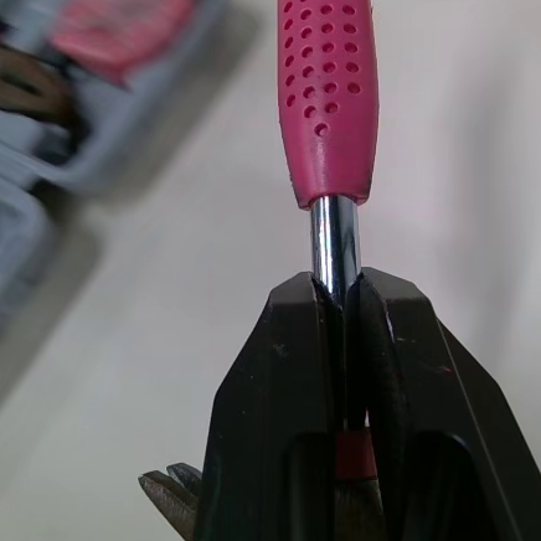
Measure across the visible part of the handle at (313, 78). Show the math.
Actual size ≈ 2.2 cm
Edge pixels: (278, 78), (376, 78)
Size in pixels = 376 − 278 = 98 px
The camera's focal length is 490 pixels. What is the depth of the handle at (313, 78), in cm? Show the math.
Depth = focal length × actual size ÷ size in pixels = 490 × 2.2 ÷ 98 = 11.0 cm
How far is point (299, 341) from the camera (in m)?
0.069
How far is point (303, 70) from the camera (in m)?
0.107
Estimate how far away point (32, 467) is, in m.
0.159
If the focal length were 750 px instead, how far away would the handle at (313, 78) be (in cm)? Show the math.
Depth = focal length × actual size ÷ size in pixels = 750 × 2.2 ÷ 98 = 16.8 cm
